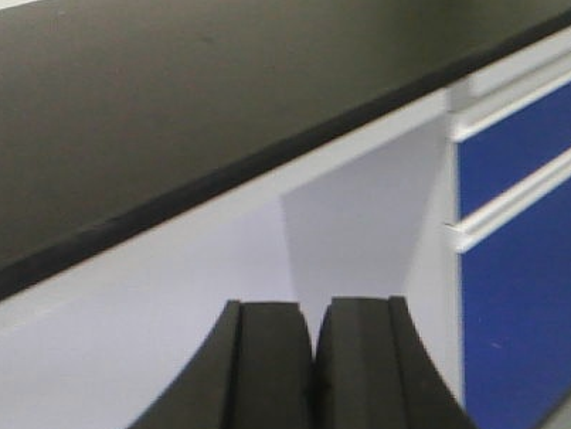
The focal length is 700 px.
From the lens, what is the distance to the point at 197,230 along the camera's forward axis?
55.5 centimetres

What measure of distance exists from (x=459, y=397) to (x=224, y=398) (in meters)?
0.922

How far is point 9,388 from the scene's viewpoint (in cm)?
92.1

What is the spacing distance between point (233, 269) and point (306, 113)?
1.727ft

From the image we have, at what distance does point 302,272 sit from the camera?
1139mm

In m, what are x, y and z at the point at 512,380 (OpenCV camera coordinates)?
(0.334, 0.244, 1.041)

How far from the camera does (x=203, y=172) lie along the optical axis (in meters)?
0.537

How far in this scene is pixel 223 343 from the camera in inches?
4.00

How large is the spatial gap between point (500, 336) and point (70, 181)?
26.03 inches

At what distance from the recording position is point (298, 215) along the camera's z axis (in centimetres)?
107.8

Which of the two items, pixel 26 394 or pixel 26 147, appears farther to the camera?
pixel 26 394

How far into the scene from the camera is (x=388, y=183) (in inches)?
34.49

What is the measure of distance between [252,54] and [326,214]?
0.320 metres

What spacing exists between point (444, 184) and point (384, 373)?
0.727 meters

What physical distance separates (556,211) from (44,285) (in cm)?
73.1

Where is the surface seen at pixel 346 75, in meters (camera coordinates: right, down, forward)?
(0.060, -0.137, 0.678)

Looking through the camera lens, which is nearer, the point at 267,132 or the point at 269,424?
the point at 269,424

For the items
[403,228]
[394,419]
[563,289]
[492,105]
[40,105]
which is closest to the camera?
[394,419]

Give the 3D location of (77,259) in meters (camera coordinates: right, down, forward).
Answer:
(-0.142, 0.031, 0.489)

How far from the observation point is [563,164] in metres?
0.943

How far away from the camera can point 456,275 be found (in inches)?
33.68

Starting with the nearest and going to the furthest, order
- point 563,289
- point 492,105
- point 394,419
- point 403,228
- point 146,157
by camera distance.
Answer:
point 394,419 < point 146,157 < point 492,105 < point 403,228 < point 563,289

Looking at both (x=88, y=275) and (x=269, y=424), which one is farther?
(x=88, y=275)
